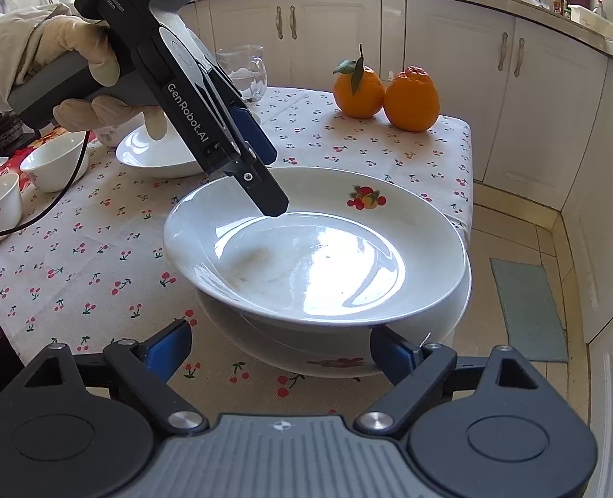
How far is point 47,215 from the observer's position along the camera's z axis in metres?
0.296

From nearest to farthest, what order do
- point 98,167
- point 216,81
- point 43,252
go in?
point 216,81, point 43,252, point 98,167

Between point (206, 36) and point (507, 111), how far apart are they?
1.288 metres

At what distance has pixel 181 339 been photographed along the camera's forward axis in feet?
0.366

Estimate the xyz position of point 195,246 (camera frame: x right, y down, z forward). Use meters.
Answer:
(-0.065, -0.002, 0.183)

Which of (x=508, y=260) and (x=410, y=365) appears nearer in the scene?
(x=410, y=365)

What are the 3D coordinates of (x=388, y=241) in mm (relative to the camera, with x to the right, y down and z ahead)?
(51, -5, 196)

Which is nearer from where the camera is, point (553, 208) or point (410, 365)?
point (410, 365)

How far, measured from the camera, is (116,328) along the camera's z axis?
0.194 m

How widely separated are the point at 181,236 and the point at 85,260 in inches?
5.67

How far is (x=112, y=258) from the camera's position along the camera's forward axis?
24.4 cm

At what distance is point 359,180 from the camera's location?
22.2 cm

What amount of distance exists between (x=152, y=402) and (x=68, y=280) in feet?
0.785

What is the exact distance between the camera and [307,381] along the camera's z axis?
17.3 centimetres

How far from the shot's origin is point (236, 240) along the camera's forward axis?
0.674 feet

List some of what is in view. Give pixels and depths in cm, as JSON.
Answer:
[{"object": "cherry-print worktop", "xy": [74, 257], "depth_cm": 24.4}, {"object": "white fruit-motif plate", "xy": [314, 257], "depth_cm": 18.8}, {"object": "bowls", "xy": [52, 161], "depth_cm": 29.1}, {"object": "oranges", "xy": [378, 92], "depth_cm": 41.7}]

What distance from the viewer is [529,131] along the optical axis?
0.909 metres

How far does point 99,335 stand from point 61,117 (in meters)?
0.153
